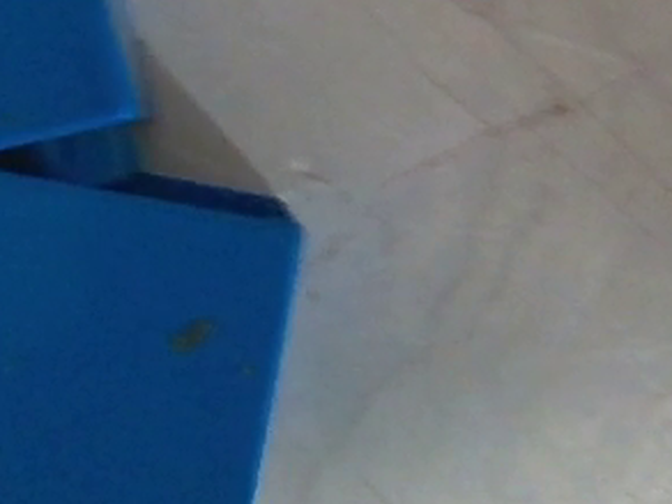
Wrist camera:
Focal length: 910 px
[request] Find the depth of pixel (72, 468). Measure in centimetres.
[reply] Roughly 8.6 centimetres.
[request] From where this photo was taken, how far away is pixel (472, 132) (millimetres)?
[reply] Pixel (472, 132) sits about 118 millimetres away.
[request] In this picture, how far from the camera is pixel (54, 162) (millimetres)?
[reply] Roughly 87 millimetres.
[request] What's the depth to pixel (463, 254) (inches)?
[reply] About 4.7 inches from the camera.
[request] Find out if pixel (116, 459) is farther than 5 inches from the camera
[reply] no
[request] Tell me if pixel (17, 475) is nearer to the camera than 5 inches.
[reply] yes
